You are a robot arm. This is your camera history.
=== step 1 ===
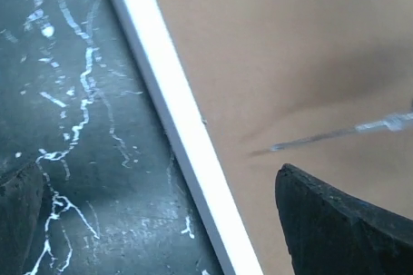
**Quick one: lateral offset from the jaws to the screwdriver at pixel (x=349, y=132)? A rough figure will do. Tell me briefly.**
Estimate: 14 centimeters to the right.

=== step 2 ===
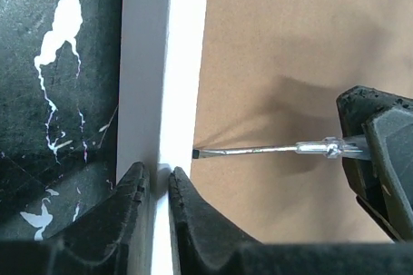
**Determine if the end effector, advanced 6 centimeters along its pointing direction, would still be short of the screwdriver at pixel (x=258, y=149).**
nope

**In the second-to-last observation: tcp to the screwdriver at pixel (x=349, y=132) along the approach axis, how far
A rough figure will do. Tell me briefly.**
About 10 centimeters along the axis.

